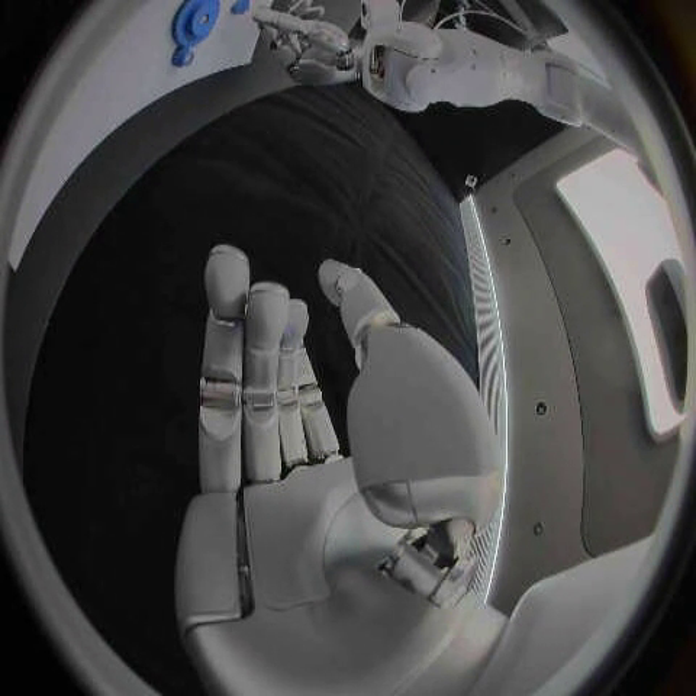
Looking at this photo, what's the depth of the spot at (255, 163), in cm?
63.3 cm
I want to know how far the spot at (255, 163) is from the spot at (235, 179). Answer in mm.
124 mm
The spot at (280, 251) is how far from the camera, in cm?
66.5 cm
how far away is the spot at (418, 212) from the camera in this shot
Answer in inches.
53.9 in
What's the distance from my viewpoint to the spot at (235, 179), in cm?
57.9 cm
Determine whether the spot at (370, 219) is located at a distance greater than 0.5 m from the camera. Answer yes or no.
Yes
